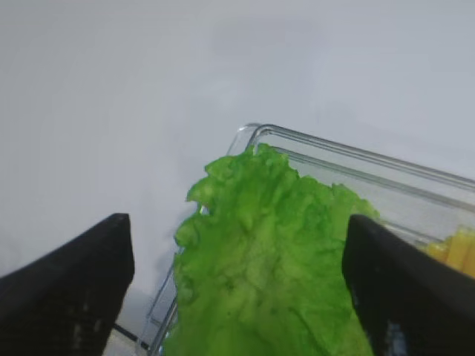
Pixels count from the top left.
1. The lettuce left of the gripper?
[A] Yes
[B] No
[B] No
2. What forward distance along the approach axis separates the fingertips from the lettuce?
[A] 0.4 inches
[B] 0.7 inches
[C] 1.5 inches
[C] 1.5 inches
